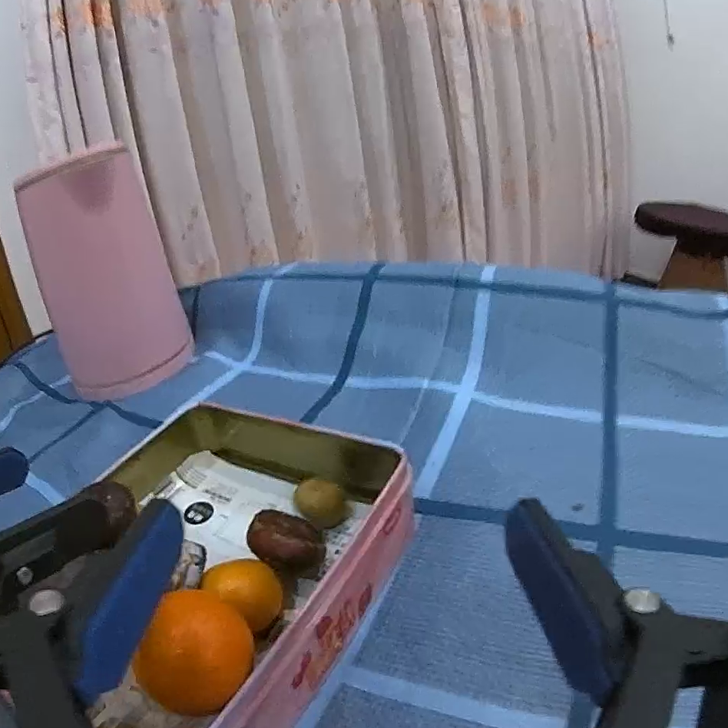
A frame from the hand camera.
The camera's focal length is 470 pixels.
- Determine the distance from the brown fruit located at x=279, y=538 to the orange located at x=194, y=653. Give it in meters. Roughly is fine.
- 0.08 metres.
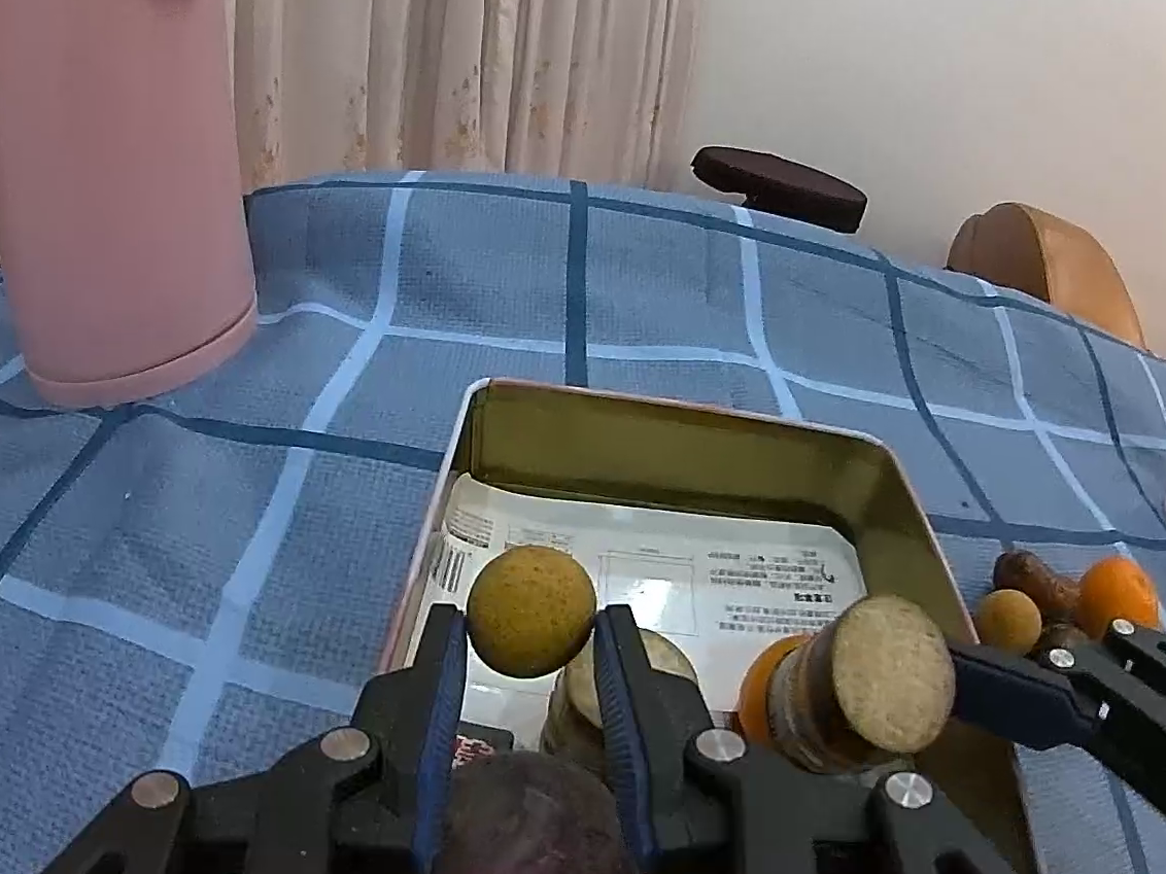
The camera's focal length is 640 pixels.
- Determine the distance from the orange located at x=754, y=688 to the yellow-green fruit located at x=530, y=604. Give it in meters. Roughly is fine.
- 0.06 metres.
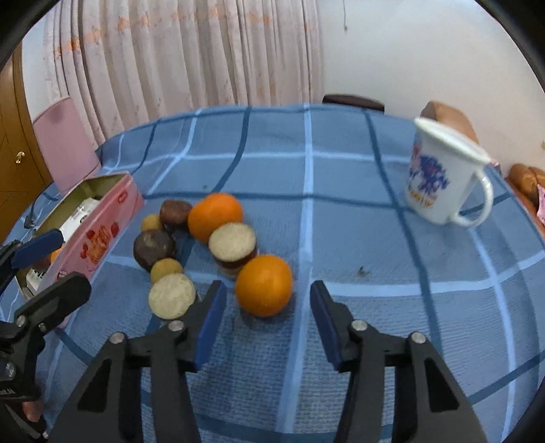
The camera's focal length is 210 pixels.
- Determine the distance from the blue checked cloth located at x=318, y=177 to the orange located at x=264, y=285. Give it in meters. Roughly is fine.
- 0.17 metres.
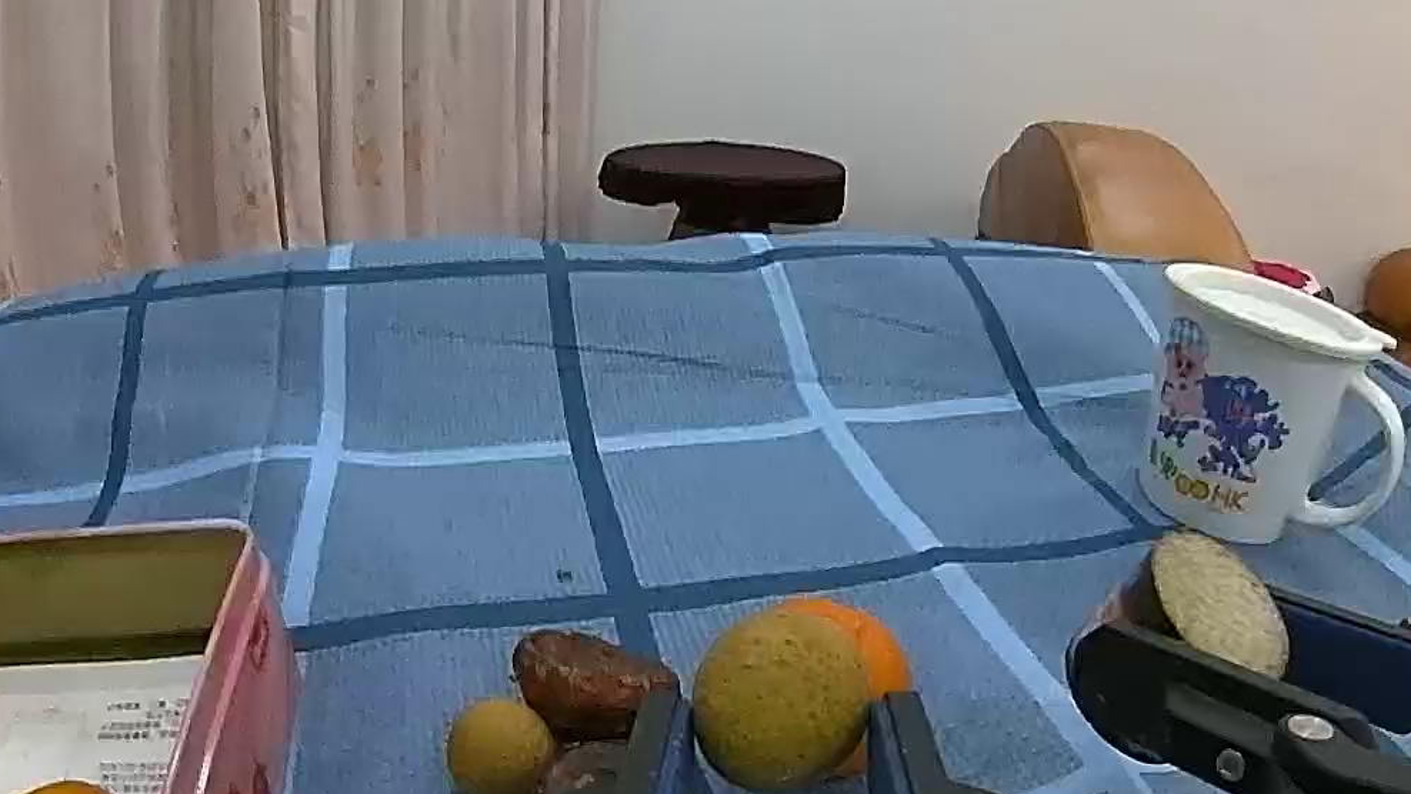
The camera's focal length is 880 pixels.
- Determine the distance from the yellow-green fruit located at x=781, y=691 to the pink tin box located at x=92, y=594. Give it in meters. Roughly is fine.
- 0.21 metres.
